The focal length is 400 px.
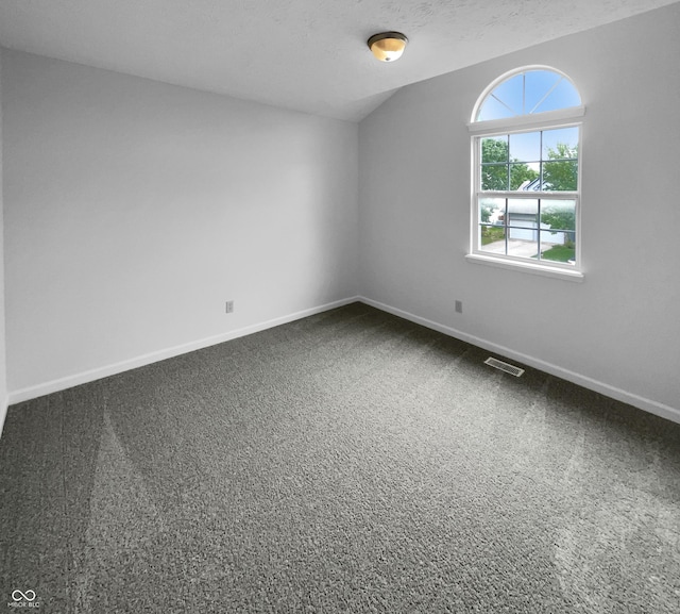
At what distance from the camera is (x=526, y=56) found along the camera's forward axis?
3.06 meters

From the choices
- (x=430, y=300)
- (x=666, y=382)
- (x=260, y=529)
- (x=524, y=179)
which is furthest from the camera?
(x=430, y=300)

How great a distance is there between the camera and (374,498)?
1954 millimetres

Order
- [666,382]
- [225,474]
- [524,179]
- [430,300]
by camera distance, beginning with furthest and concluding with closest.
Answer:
[430,300] > [524,179] > [666,382] > [225,474]

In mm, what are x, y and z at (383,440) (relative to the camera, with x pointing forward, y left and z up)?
(2420, -261, -806)

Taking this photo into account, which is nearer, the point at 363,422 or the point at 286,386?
the point at 363,422

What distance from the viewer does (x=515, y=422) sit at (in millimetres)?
2580

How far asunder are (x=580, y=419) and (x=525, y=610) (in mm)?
1533

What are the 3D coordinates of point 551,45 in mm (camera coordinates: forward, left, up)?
(2893, -1538, 1896)

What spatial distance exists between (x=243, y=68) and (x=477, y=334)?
301cm

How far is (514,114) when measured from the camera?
3250mm

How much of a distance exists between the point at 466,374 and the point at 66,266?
318 cm

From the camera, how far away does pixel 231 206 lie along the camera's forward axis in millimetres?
3811

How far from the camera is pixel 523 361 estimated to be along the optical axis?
3438mm

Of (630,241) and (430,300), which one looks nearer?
(630,241)

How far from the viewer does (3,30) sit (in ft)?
7.64

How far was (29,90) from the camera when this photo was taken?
2.65 meters

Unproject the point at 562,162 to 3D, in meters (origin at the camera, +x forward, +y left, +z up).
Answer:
(3.03, -1.69, 1.10)

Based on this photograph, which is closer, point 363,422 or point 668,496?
point 668,496

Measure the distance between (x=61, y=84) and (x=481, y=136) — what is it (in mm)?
3277

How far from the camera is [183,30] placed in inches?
93.0

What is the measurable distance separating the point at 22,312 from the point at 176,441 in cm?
150

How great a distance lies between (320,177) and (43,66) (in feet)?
8.39
